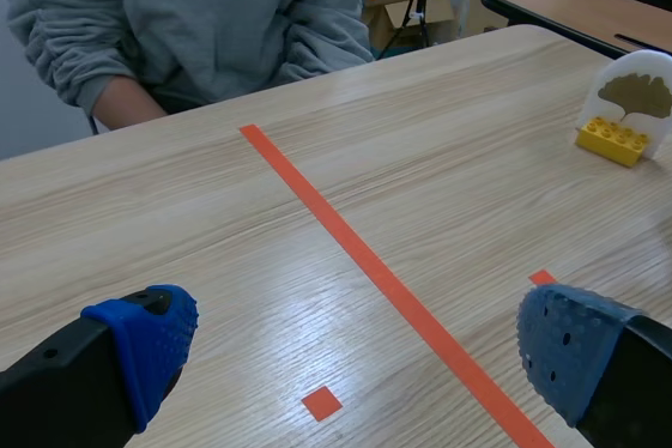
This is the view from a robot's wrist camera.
depth reading for the yellow toy block: 20 inches
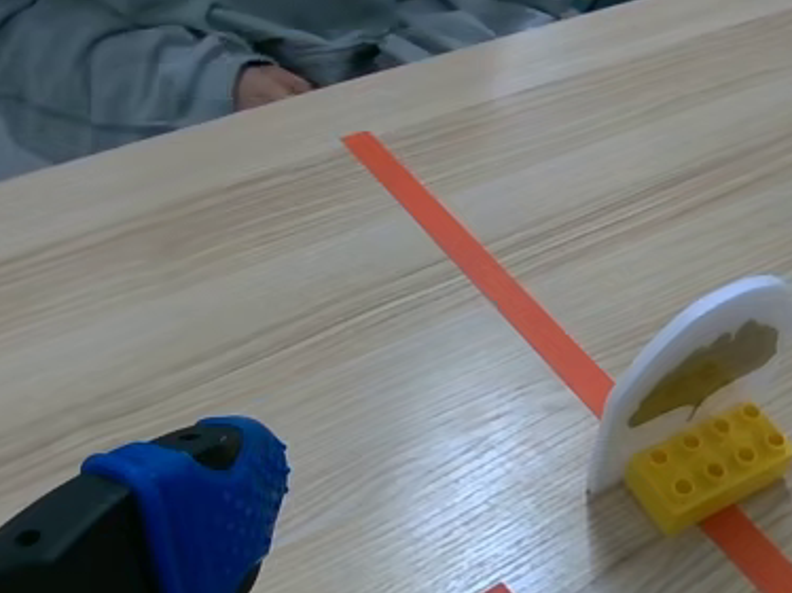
depth reading for the yellow toy block: 13 inches
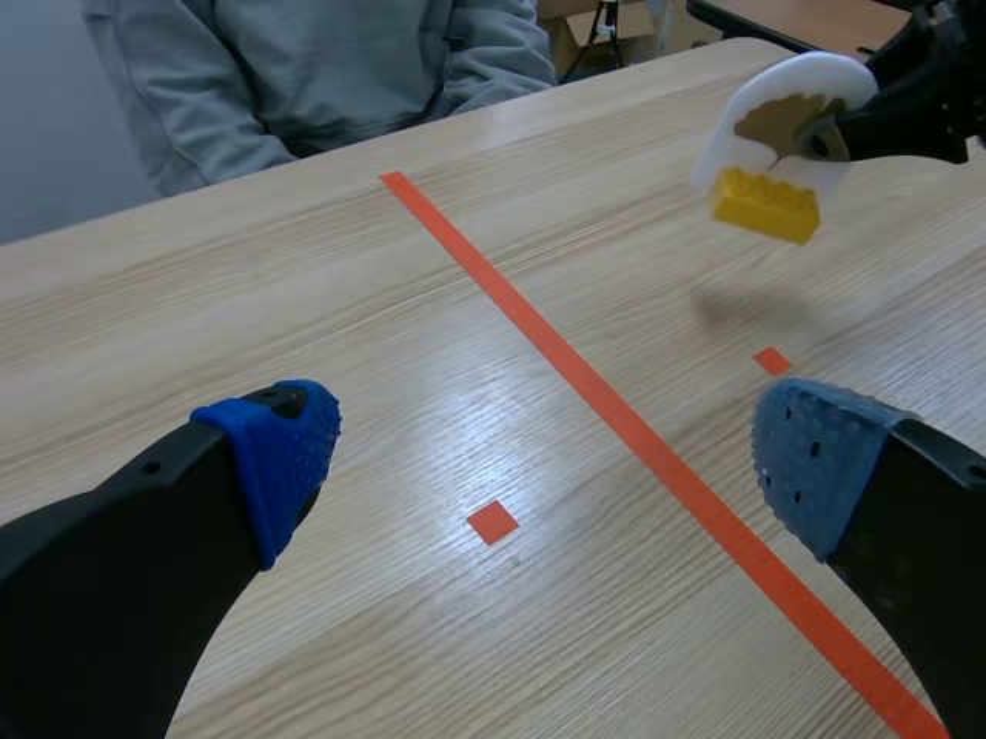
depth reading for the yellow toy block: 15 inches
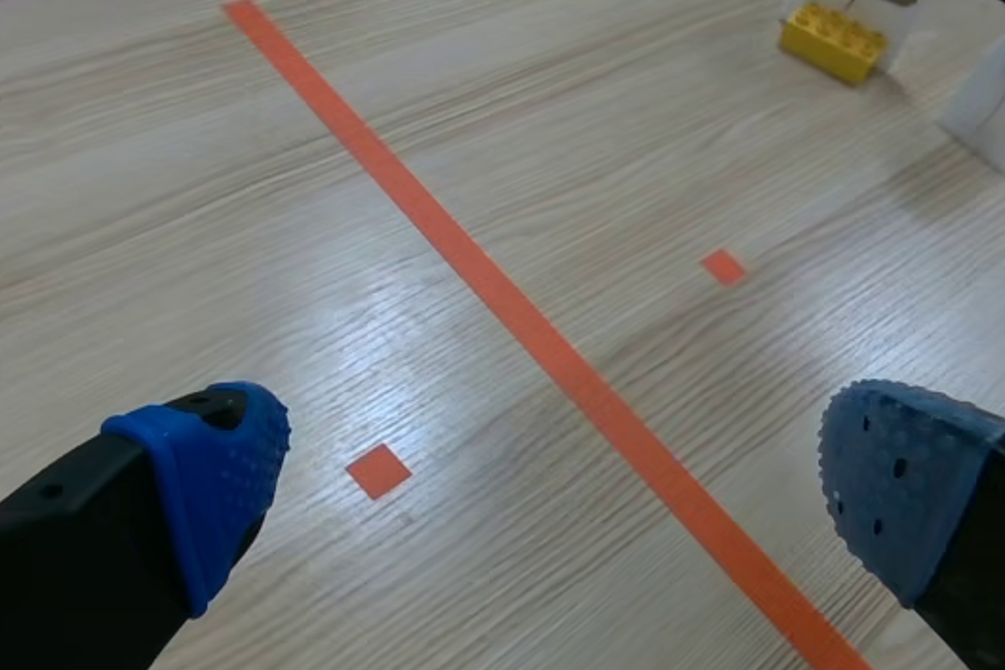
depth reading for the yellow brick: 20 inches
